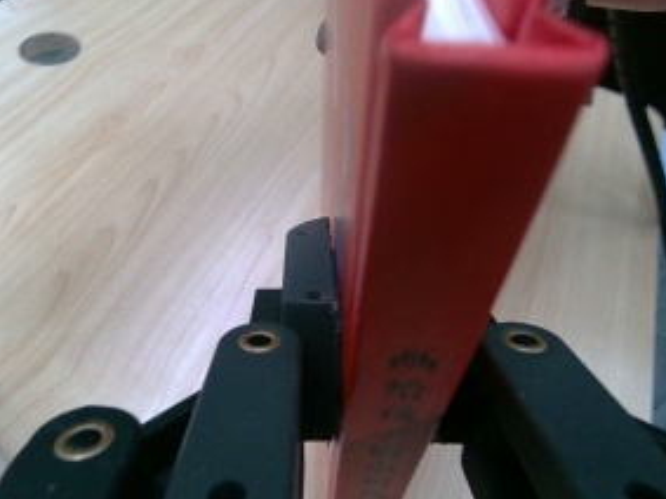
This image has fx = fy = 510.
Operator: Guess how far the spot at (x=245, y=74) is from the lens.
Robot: 44.5 cm
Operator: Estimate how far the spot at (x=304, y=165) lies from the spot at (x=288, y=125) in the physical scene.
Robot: 4.6 cm
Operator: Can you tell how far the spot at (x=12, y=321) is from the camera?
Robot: 27.7 cm
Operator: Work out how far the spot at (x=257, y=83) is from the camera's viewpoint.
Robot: 44.0 cm
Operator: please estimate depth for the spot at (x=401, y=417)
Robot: 7.6 cm
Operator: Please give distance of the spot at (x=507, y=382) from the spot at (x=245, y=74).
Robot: 42.6 cm
